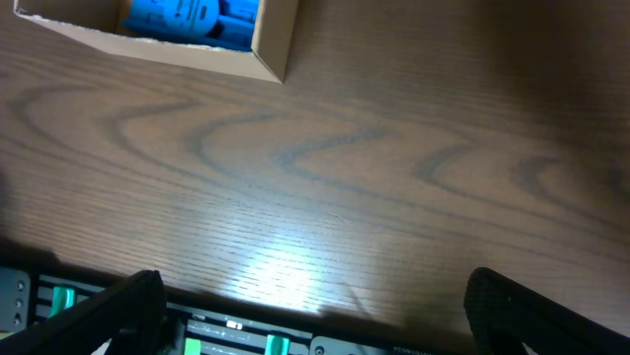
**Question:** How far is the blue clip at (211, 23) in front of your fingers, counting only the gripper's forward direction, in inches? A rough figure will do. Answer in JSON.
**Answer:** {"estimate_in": 10}

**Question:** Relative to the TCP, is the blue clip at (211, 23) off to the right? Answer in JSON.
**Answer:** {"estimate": false}

